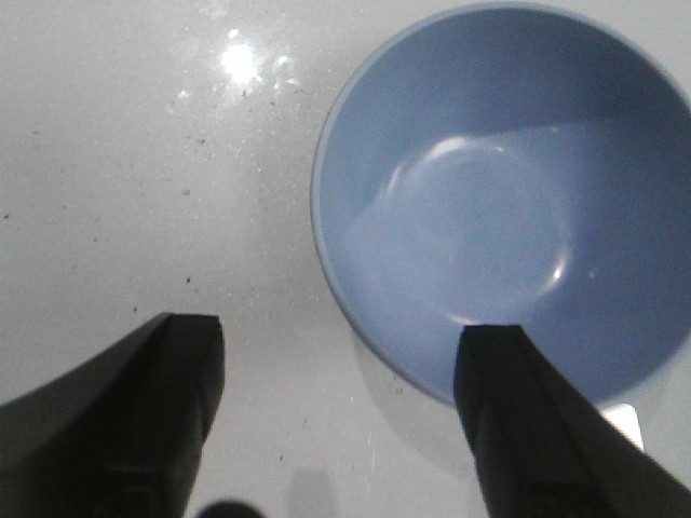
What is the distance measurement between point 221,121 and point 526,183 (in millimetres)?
136

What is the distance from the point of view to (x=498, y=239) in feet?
0.743

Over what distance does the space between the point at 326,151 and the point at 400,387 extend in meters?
0.103

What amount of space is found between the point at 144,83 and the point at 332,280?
138 millimetres

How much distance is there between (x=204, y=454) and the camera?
0.210 metres

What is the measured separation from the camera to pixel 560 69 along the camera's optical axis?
20.2 cm

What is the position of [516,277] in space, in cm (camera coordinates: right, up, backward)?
(7.2, -1.8, -22.4)

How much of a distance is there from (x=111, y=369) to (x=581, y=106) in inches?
7.55

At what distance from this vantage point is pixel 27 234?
0.738 feet

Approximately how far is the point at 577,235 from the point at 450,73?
85 millimetres

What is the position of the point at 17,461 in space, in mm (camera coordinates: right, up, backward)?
(-39, -27, -63)

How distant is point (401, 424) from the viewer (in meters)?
0.214

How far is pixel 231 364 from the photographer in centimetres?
21.7

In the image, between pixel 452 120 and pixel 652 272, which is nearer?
pixel 652 272

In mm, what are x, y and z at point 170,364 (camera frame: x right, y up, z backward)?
(-31, -23, -95)

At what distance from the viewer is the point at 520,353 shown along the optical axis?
98 millimetres

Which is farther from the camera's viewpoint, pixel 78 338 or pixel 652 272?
pixel 78 338

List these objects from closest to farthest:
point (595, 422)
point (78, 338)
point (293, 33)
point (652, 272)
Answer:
point (595, 422) → point (652, 272) → point (78, 338) → point (293, 33)

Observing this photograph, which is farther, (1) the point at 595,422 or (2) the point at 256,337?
(2) the point at 256,337

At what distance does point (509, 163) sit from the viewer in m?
0.233

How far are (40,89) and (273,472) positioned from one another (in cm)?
19.3

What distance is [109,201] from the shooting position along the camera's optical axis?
0.228 m

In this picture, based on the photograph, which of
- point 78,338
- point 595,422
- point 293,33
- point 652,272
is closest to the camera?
point 595,422
